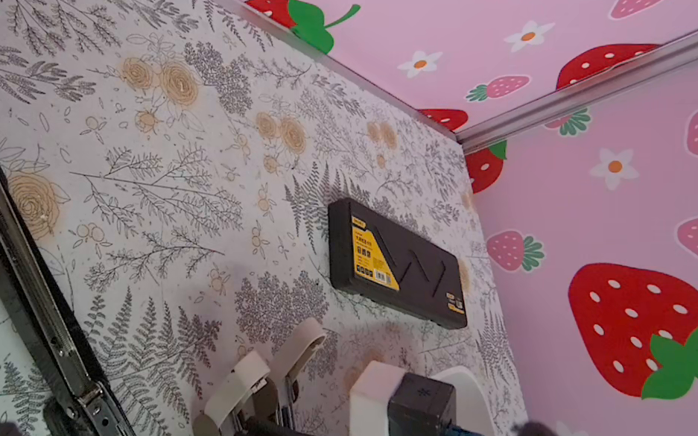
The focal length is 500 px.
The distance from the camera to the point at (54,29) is 32.5 centimeters.
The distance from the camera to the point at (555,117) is 91.9 centimeters.
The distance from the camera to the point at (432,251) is 65.9 centimeters.
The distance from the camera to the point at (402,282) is 58.0 centimeters.
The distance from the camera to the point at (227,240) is 41.6 centimeters.
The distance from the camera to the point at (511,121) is 93.6 centimeters.
